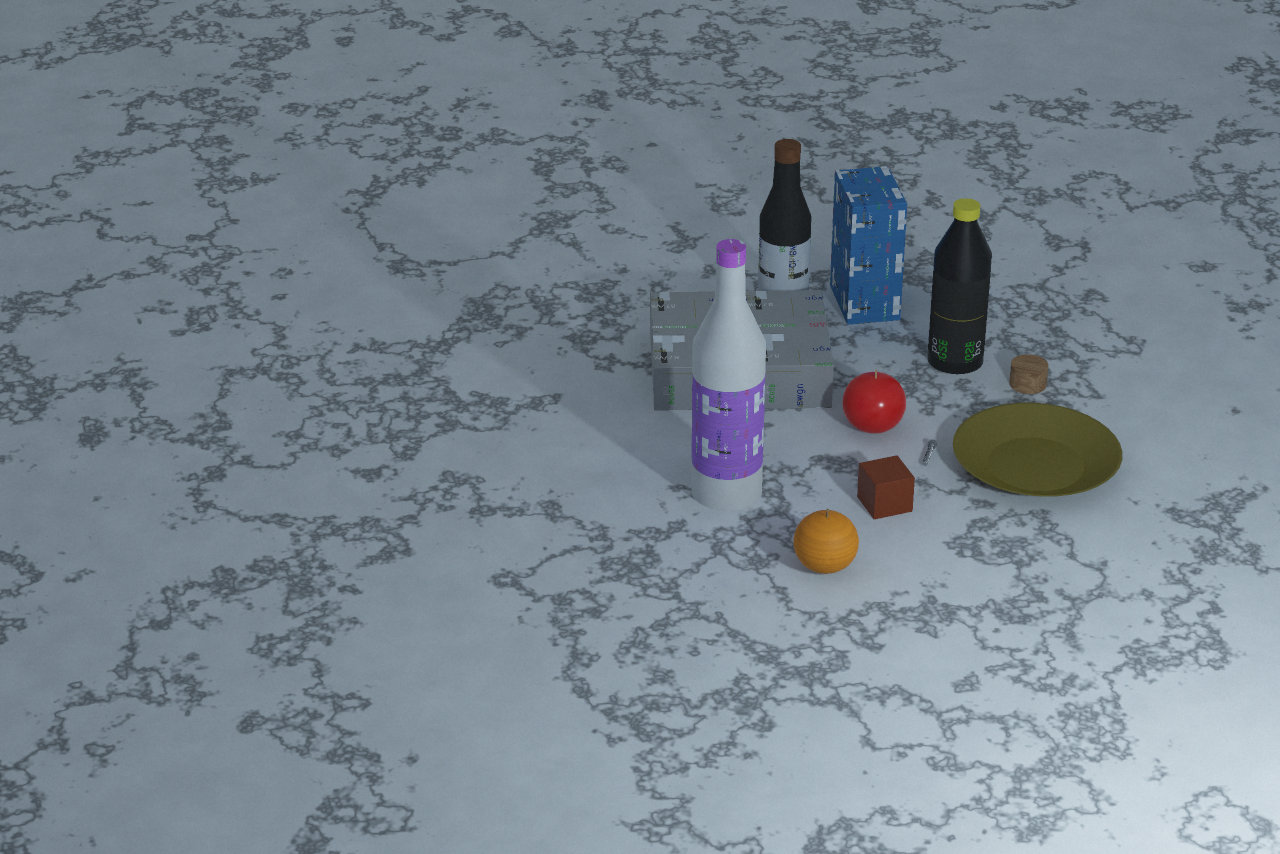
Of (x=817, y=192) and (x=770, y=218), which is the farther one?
(x=817, y=192)

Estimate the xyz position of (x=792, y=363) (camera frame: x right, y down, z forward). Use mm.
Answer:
(170, -71, 2925)

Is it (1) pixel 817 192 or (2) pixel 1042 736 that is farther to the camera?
(1) pixel 817 192

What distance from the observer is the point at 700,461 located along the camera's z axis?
2768mm

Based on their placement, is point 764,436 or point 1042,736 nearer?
point 1042,736

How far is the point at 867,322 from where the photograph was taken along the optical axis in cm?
310.6

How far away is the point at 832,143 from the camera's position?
349.3 centimetres

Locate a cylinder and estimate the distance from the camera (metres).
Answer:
[1028,374], 2.963 metres

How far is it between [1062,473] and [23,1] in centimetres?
185.1

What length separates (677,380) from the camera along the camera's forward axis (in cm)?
292.8

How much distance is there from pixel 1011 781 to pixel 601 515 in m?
0.57

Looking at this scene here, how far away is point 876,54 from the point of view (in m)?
3.72

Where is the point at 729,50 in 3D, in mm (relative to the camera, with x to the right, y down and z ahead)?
(127, -536, 3733)

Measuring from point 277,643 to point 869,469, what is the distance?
649mm

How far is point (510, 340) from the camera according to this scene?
3.08 metres

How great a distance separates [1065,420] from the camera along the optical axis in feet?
9.51

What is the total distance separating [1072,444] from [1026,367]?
0.436ft

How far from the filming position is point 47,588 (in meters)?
2.67
